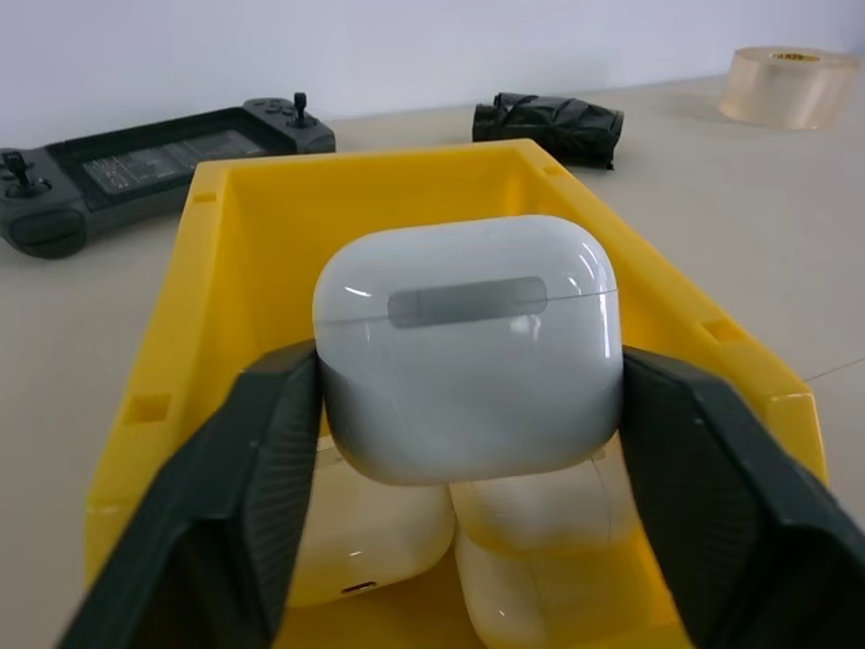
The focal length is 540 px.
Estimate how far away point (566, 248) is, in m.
0.090
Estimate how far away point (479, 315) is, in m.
0.089
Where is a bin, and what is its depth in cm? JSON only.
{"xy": [211, 314], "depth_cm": 12.9}
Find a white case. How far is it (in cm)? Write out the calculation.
Location: (469, 341)
Edge pixels: (324, 368), (620, 333)
Span in pixels = √((620 - 324)² + (368 - 333)²) = 298 px
Real span ≈ 5.0 cm
Distance from the camera = focal length × real span / span in pixels = 540 × 5.0 / 298 = 9.1 cm
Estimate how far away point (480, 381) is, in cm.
8.9
